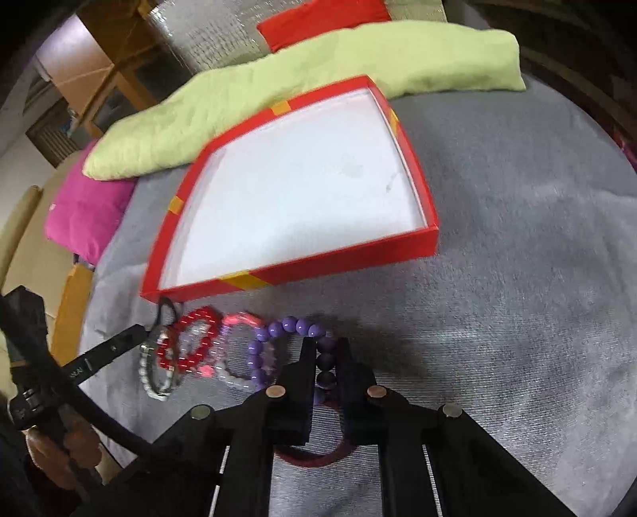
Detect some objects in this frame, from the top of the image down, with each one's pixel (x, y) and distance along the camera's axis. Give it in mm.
- red box lid: [159, 280], 221 mm
- red bead bracelet: [207, 314], 173 mm

